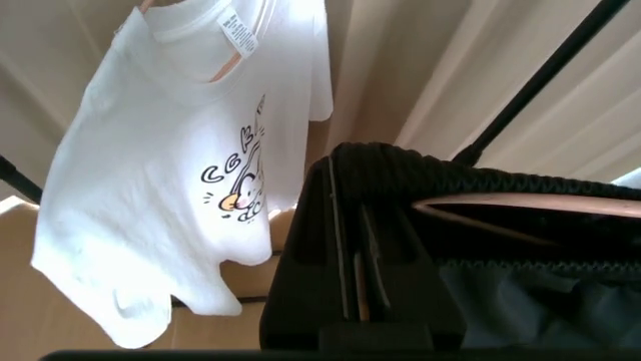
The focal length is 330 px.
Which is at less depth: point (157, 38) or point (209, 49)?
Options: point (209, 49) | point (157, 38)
point (157, 38)
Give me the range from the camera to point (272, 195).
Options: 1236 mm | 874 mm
874 mm
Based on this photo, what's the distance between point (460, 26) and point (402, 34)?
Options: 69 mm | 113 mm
113 mm
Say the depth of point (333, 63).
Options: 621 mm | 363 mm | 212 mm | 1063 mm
621 mm
